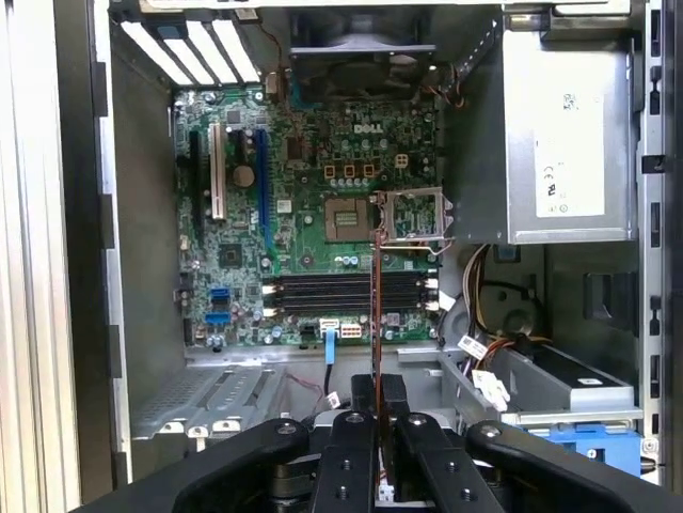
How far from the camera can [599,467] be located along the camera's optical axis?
0.291ft

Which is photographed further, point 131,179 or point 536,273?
point 536,273

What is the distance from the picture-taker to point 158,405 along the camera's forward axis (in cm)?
30.6

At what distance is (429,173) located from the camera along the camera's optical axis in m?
0.396

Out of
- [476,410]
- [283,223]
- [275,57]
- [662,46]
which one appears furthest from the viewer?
[283,223]

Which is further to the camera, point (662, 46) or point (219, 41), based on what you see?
point (219, 41)

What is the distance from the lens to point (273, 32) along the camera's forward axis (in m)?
0.275

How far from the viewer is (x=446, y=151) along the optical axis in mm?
396

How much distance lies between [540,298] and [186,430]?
0.337 metres

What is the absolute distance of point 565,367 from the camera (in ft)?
1.008

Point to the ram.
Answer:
(376, 310)

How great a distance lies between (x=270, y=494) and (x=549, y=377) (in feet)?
0.813

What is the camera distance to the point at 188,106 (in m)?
0.391

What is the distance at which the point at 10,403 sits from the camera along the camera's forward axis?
0.411m

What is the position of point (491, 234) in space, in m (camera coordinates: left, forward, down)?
(-0.101, 0.285, -0.018)

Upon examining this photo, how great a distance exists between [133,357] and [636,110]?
355 mm

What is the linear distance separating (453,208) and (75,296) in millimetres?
295

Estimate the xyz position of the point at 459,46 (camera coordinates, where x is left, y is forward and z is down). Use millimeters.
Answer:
(-84, 299, -153)
